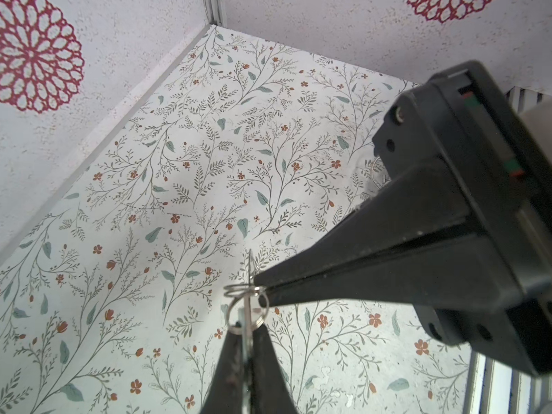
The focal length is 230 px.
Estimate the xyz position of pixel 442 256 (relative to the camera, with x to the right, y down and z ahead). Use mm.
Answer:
(51, 14, 80)

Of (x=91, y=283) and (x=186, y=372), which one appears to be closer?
(x=186, y=372)

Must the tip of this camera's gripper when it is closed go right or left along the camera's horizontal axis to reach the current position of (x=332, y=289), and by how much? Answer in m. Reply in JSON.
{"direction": "right", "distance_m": 0.034}

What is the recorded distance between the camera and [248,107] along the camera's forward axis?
1.664ft

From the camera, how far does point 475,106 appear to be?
0.289 feet

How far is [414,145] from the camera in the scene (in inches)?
3.77

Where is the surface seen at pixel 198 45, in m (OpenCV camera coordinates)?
(-0.207, -0.398, 0.585)

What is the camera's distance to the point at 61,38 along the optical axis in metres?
0.354

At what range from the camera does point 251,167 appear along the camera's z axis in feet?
1.470

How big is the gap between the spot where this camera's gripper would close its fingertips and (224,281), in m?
0.286

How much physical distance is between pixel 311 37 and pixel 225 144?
15.20 inches

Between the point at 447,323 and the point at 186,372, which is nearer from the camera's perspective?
the point at 447,323

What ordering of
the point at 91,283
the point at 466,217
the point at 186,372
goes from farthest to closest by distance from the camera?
the point at 91,283 > the point at 186,372 > the point at 466,217

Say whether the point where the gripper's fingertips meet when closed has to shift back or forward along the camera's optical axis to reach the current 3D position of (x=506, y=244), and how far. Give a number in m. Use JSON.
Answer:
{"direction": "back", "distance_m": 0.017}

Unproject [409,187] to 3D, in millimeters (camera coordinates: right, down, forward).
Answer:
(44, -6, 85)

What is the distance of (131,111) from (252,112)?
279 mm

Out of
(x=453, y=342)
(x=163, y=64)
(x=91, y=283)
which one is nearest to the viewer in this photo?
(x=453, y=342)

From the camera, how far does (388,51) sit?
1.921 ft

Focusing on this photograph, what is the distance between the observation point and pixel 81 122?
0.436 metres

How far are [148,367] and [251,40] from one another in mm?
690

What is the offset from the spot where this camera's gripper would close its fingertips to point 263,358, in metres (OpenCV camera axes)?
(0.009, -0.006, -0.021)

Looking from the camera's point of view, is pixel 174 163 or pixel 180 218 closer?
pixel 180 218

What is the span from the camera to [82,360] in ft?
1.011

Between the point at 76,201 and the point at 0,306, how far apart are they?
0.193 meters

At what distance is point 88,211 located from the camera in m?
0.396

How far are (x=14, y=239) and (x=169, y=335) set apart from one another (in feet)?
1.140

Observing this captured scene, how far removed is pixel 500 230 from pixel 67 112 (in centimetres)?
60.3
